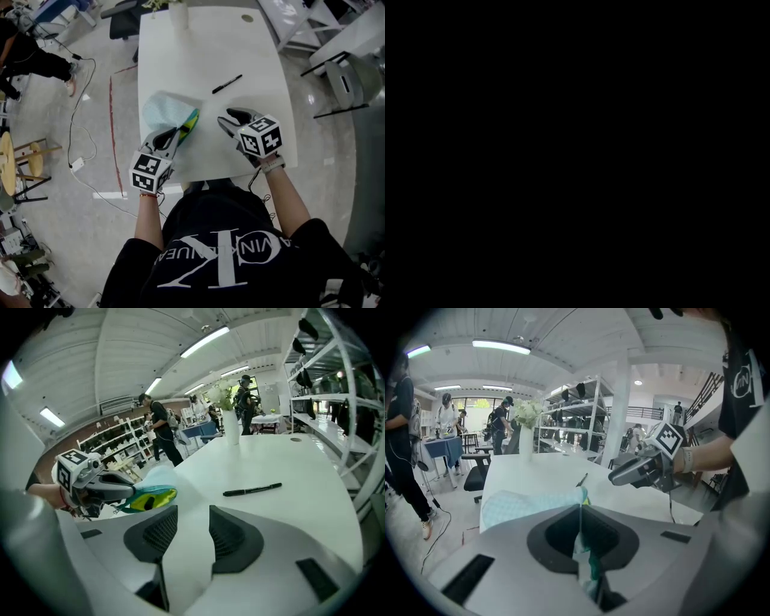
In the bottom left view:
Compute the depth of the point at (181,379) in camera coordinates. Report lengths in feet. No need to be exact. Say it as you would aloud. -> ten feet
Is the pen located at (253,489) further back in the scene than the point at (120,434)? Return a boolean. -> false
What depth does the camera see the point at (189,381) at (feet)? No need to be exact. Say it as you would aloud. -> eleven feet
Camera distance of the point at (126,409) (feet)? No need to be exact. Say it as you would aloud. -> ten feet
How far into the scene is the point at (186,484), counting from the camera (feet)? No need to be exact. Say it as you would aloud. -> one foot
How far off is the point at (113,417) from whoever took this picture (feet)? No need to be exact. Say it as you would aloud. -> eight feet
How far does the camera sit from the point at (118,410) (feet)? No need to be exact. Say it as you would aloud. -> ten feet
